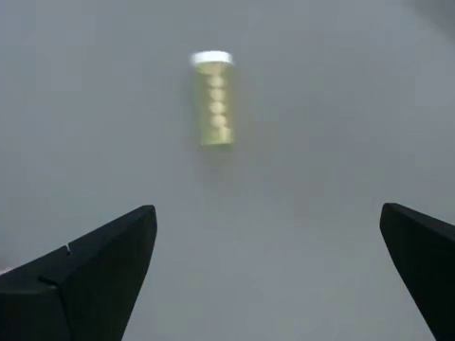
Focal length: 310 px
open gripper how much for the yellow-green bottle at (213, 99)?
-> 0.024 metres.
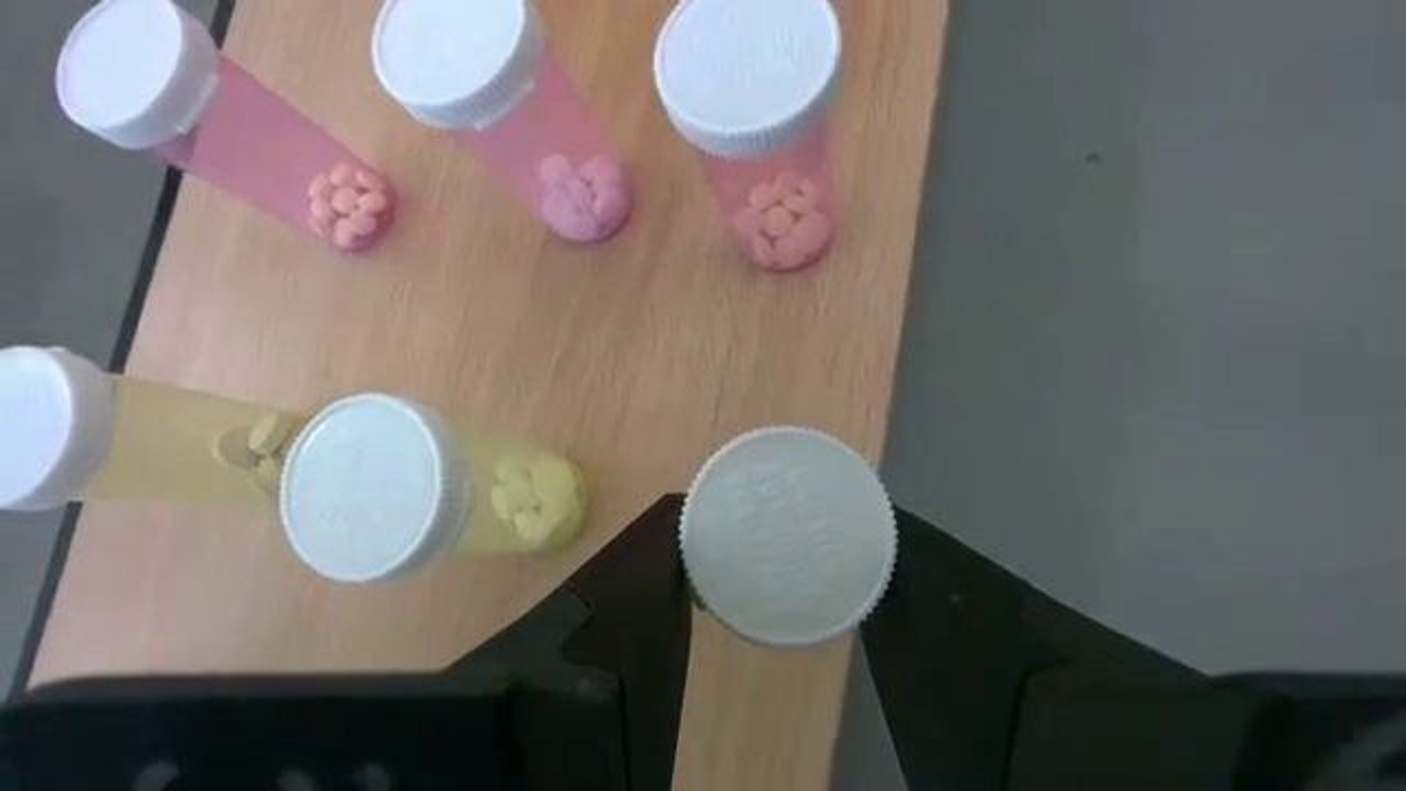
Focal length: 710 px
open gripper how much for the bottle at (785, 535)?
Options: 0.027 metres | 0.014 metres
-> 0.027 metres
